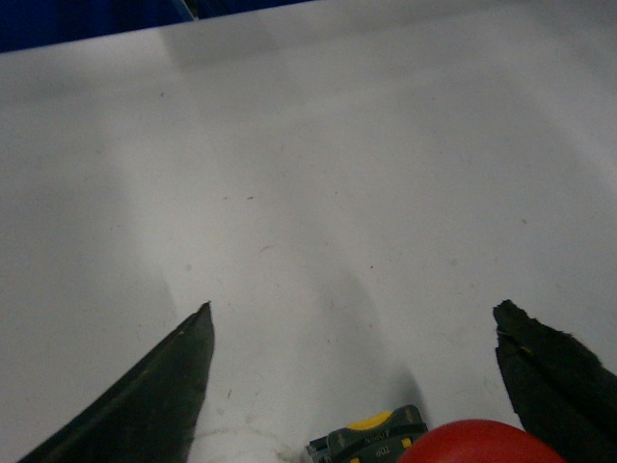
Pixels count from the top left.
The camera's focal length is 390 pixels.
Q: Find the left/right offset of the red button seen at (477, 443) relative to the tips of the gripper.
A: It's 17 millimeters to the right.
